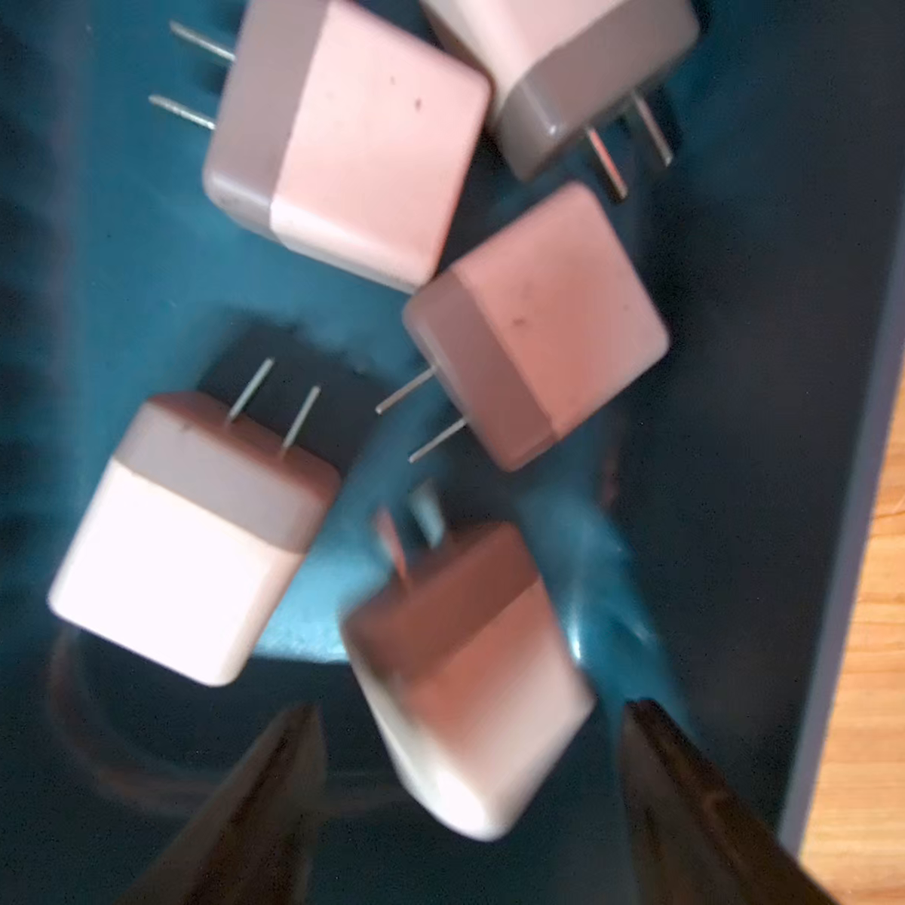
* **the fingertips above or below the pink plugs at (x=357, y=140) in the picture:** below
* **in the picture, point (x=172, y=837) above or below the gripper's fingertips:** below
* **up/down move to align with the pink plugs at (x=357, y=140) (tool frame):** up 9.2cm
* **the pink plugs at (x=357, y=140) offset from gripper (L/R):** left 2.2cm
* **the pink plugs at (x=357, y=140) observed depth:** 9.5cm
